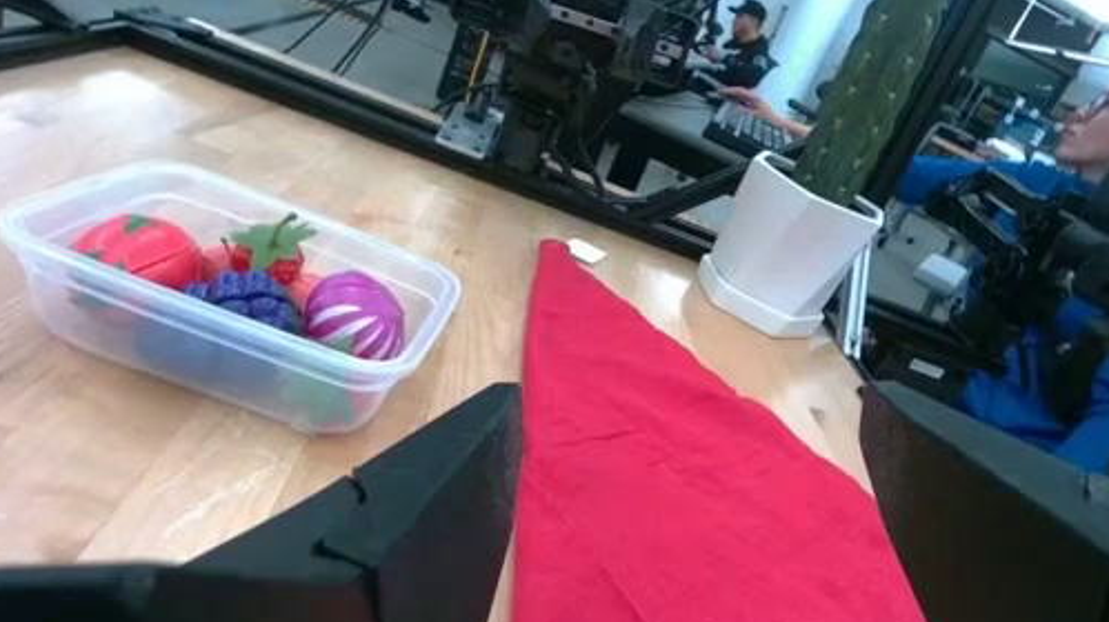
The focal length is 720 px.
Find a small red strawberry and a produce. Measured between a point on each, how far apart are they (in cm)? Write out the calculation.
Small red strawberry: at (265, 252), depth ~ 34.8 cm
Produce: at (136, 243), depth ~ 30.5 cm
Difference across the image ~ 3.4 cm
Depth difference = 34.8 - 30.5 = 4.3 cm
Total distance = sqrt(difference across the image**2 + depth difference**2) = sqrt(3.4**2 + 4.3**2) = 5.5 cm
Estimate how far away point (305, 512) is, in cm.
6.6
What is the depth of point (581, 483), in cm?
35.7
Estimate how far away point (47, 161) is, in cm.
42.0
